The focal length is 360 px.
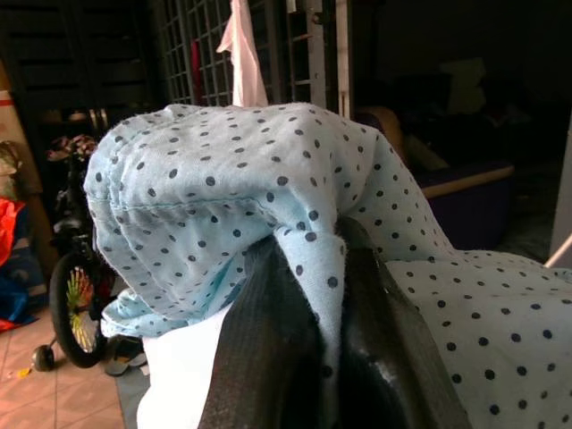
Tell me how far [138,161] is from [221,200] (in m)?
0.030

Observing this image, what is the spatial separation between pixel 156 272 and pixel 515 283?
4.14 inches

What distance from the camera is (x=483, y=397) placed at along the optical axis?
7.8cm

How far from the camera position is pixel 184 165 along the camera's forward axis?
8.1cm

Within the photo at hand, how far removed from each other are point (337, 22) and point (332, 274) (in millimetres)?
1233

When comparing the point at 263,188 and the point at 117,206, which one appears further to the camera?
the point at 117,206

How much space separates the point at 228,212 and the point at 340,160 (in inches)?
1.14

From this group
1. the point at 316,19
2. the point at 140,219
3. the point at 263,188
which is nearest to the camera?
the point at 263,188

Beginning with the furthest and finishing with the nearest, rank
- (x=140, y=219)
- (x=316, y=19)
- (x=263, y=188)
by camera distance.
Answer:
(x=316, y=19), (x=140, y=219), (x=263, y=188)

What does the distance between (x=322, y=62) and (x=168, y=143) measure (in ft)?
3.555

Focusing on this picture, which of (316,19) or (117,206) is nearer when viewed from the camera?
(117,206)

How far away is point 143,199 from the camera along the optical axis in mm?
88

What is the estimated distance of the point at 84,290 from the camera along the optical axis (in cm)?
137.2

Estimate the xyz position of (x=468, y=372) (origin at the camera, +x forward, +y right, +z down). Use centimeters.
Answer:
(8.0, 4.0, 3.6)

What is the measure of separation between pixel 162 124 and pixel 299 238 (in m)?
0.065

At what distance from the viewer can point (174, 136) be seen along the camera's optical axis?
95 millimetres

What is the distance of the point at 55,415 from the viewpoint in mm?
1147

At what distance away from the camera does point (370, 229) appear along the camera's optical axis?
0.361 ft

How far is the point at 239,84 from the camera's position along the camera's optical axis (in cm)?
114.8

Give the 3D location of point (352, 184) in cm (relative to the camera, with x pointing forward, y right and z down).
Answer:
(9.5, 1.7, -0.7)

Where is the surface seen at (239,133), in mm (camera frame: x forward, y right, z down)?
(86, -11, -18)

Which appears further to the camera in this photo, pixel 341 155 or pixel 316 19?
pixel 316 19

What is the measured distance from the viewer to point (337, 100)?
3.898ft
